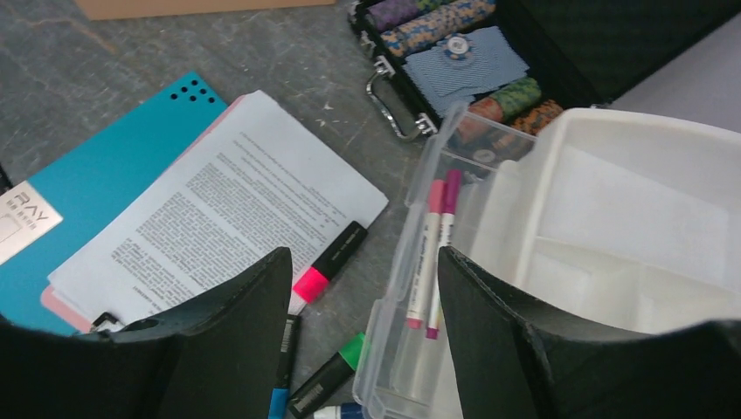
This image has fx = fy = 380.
With x increasing rightward, is the step dx from the image centre to the blue folder positive?
A: no
B: yes
-> A: no
Seen from the wrist camera, if the blue folder were carried over to a box held by the gripper, which way would the blue folder move, right or left?
A: left
B: right
-> B: right
